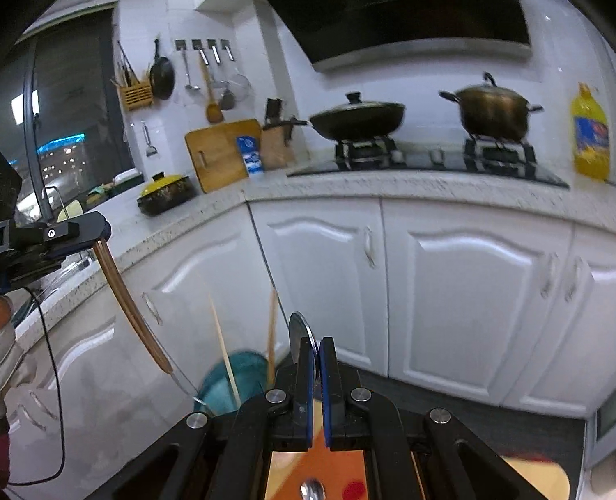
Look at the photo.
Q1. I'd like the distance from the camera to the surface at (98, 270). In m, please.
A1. 0.434 m

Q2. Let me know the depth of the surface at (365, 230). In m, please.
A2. 0.604 m

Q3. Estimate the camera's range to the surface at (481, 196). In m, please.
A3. 0.385 m

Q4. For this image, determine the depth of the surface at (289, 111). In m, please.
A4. 1.097 m

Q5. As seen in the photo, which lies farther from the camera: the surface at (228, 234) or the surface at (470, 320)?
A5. the surface at (228, 234)

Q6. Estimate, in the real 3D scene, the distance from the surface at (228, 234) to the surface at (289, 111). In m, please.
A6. 0.722 m

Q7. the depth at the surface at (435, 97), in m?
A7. 0.771 m

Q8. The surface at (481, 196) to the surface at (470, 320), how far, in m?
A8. 0.324 m

